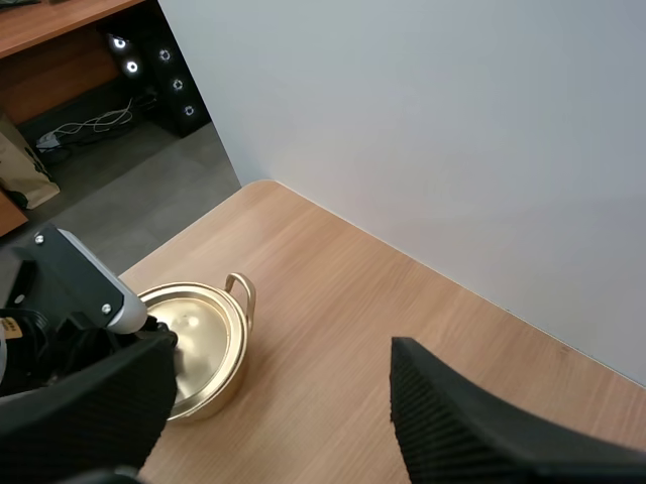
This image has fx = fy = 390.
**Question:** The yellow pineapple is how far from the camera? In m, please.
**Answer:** yellow pineapple not found

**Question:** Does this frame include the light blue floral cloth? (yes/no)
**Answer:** no

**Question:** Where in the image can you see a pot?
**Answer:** <207, 348>

